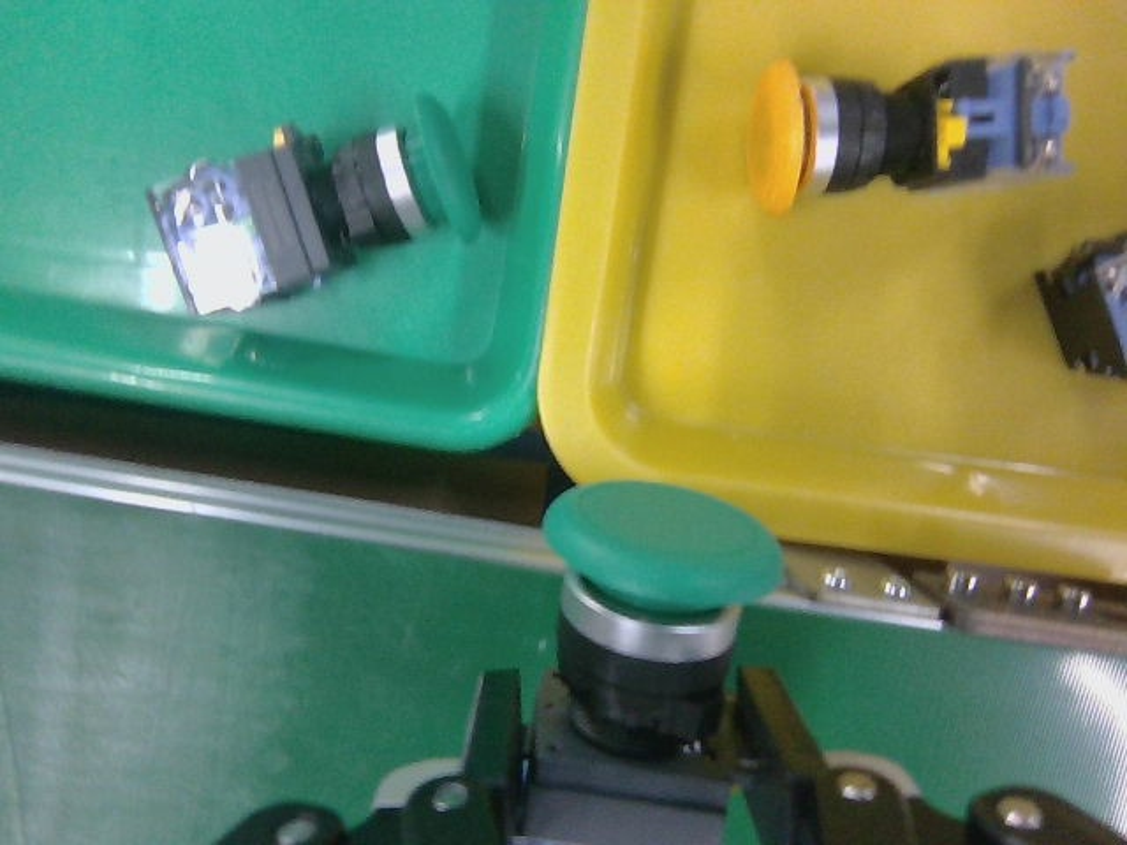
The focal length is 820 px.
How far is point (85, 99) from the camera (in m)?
0.229
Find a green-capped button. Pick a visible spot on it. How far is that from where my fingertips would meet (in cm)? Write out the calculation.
Where the fingertips would meet: at (627, 717), depth ≈ 16.0 cm
Green-capped button: at (666, 550), depth ≈ 13.1 cm
Forward = object depth - fingertip depth = 13.1 - 16.0 = -2.9 cm
Right of the fingertips ≈ 0.4 cm
Down from the fingertips ≈ -3.7 cm
Total distance = √(forward² + right² + down²) = √((-2.9)² + 0.4² + (-3.7)²) = 4.7 cm
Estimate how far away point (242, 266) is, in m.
0.211
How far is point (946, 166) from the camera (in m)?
0.205
